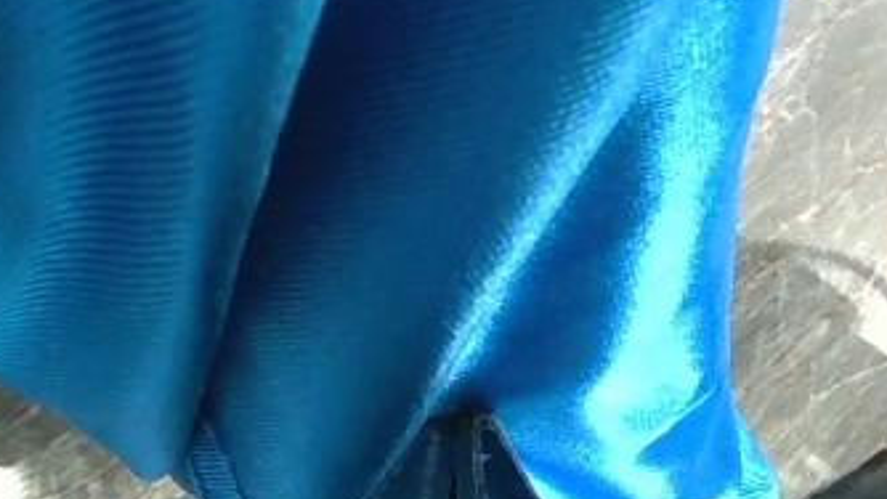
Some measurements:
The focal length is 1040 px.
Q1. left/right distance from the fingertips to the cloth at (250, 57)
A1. left 1.5 centimetres

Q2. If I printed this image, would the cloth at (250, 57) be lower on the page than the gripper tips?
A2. no

